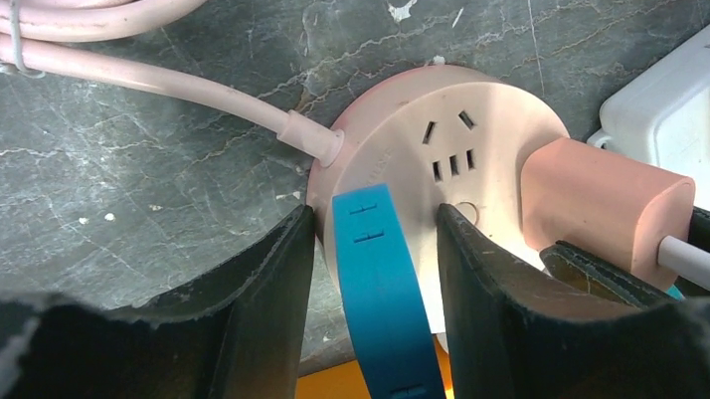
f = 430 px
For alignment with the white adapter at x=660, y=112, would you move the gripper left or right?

That's right.

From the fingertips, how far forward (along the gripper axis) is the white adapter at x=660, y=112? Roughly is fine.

4 centimeters in the pointing direction.

